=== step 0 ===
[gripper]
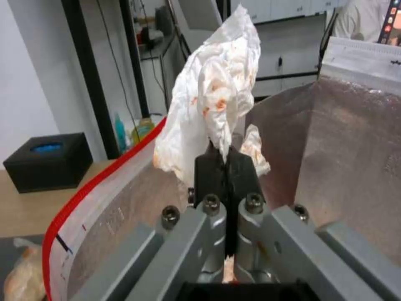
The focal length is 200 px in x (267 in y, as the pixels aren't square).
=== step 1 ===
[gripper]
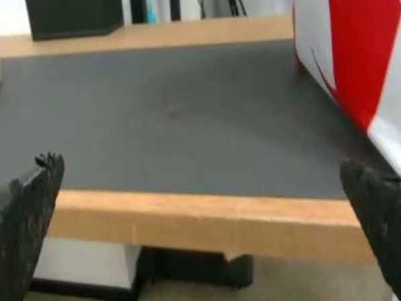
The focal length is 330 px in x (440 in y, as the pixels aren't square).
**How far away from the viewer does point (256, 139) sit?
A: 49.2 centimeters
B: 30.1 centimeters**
B: 30.1 centimeters

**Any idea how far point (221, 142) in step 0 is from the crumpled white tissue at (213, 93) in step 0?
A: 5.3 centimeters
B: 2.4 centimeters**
B: 2.4 centimeters

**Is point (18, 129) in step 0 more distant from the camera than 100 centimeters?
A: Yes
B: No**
B: No

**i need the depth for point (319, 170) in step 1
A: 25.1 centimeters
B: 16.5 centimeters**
A: 25.1 centimeters

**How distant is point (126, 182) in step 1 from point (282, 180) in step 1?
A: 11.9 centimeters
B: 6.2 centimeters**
A: 11.9 centimeters

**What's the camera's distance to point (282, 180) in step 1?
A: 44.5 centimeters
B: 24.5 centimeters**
B: 24.5 centimeters

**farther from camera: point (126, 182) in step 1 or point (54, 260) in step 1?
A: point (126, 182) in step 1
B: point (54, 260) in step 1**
B: point (54, 260) in step 1

